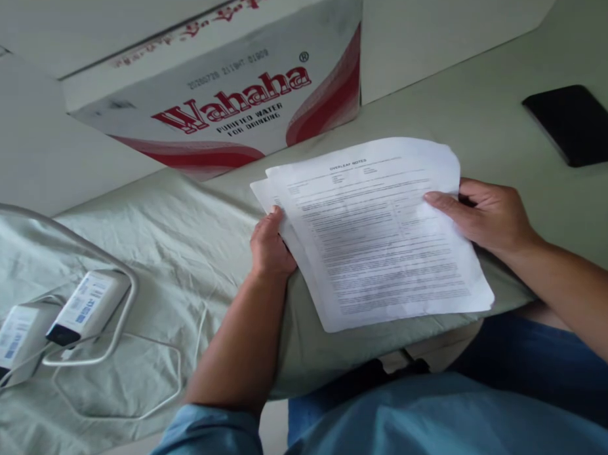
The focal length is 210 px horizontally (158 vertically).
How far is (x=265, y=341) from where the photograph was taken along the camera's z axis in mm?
279

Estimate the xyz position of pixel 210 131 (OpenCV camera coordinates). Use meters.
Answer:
(-0.129, -0.177, 0.299)

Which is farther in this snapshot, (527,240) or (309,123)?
(309,123)

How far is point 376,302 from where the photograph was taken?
0.274m

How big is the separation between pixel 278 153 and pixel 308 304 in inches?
13.46

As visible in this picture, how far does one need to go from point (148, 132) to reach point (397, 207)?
336 millimetres

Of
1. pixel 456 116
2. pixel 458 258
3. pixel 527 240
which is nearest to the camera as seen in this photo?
pixel 527 240

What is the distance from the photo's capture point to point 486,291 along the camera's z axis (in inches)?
9.17

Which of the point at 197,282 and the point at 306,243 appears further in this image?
the point at 197,282

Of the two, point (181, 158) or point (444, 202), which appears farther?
point (181, 158)

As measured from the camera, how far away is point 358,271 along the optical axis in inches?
11.03

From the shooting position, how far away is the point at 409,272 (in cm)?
26.3

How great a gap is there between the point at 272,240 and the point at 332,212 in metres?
0.091

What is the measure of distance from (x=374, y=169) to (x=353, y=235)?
0.112 m

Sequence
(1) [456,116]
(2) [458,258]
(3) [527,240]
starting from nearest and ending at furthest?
(3) [527,240], (2) [458,258], (1) [456,116]

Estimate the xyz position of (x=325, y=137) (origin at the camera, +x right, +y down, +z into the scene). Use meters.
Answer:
(0.041, -0.216, 0.373)

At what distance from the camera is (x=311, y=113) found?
1.041ft

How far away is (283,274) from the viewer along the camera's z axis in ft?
0.934

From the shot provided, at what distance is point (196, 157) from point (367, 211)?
0.930 ft

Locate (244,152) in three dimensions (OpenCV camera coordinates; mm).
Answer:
(-99, -168, 360)

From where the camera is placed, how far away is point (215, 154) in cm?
34.2

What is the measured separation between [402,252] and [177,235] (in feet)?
1.233

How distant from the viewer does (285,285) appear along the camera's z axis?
300mm
